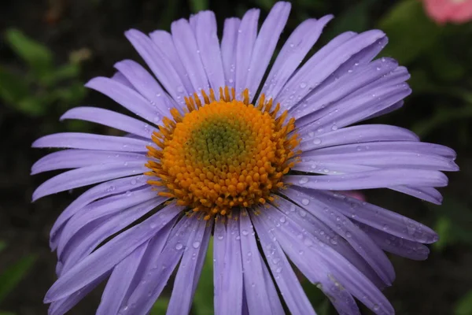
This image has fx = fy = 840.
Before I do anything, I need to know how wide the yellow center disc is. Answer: 1.9 cm
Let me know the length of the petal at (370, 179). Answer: 1.7 cm
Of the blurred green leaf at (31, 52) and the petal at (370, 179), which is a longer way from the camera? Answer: the blurred green leaf
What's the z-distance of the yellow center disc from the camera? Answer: 10.3 cm
